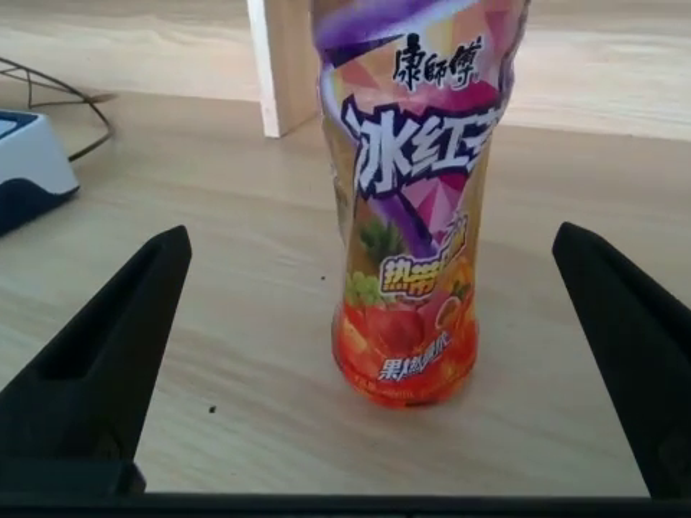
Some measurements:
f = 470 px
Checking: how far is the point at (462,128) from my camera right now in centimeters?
13.1 centimetres
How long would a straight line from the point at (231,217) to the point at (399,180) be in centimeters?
23.9 centimetres
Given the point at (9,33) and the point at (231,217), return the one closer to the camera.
The point at (231,217)
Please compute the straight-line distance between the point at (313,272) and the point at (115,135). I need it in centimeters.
37.9 centimetres
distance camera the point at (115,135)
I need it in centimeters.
53.9 centimetres
